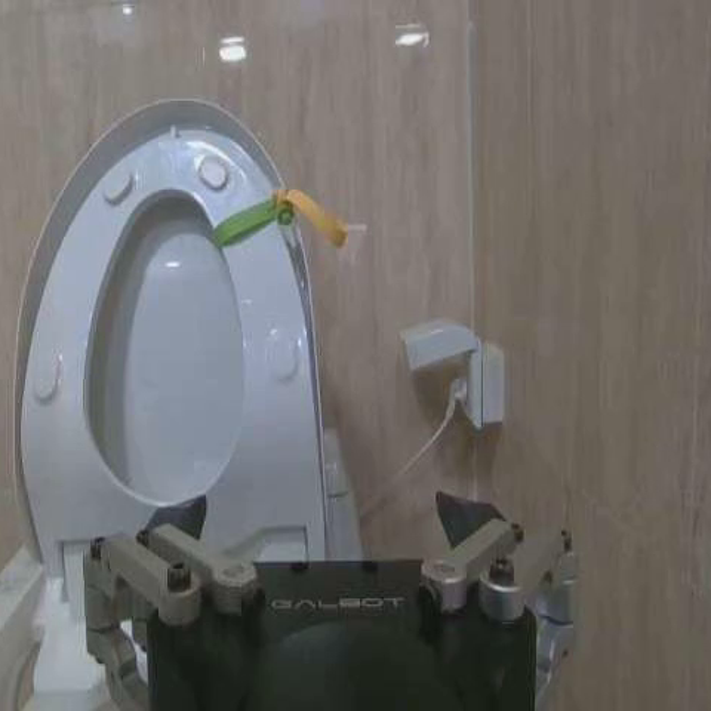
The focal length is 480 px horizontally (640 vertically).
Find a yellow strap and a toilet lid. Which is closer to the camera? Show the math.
Yellow strap: pixel (282, 196), depth ≈ 58.6 cm
Toilet lid: pixel (168, 374), depth ≈ 64.8 cm
Comparison: 58.6 < 64.8
Answer: yellow strap
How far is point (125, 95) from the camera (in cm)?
89.3
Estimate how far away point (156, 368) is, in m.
0.649
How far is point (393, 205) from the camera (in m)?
0.905
